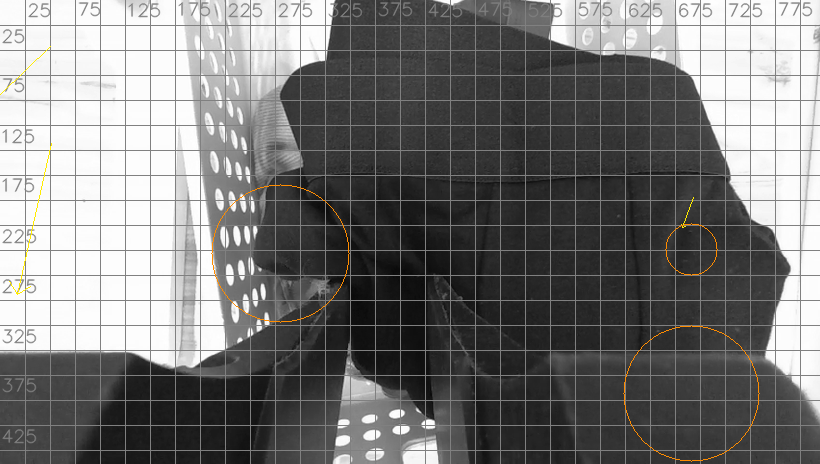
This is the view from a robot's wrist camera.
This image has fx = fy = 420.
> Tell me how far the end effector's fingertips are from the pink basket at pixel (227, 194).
8 cm.
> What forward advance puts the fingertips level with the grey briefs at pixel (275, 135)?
8 cm.
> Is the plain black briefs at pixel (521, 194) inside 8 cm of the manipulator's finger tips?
Yes.
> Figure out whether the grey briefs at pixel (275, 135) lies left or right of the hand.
Left.
